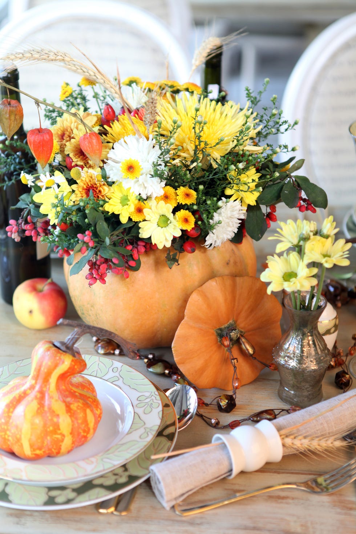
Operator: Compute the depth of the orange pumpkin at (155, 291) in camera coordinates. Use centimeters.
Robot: The camera sees the orange pumpkin at (155, 291) at a depth of 97.6 centimeters.
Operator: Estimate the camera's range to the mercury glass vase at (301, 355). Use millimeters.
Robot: Along the camera's viewing axis, the mercury glass vase at (301, 355) is 876 millimeters out.
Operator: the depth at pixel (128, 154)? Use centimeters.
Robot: The camera is separated from pixel (128, 154) by 87.9 centimeters.
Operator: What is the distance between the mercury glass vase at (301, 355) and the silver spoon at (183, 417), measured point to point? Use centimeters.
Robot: The mercury glass vase at (301, 355) and the silver spoon at (183, 417) sit about 15.2 centimeters from each other.
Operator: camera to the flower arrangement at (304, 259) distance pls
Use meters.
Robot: In camera coordinates, the flower arrangement at (304, 259) has a depth of 0.810 meters.
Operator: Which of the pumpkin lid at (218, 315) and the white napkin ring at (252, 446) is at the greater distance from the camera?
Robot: When the pumpkin lid at (218, 315) and the white napkin ring at (252, 446) are compared by camera distance, the farther is the pumpkin lid.
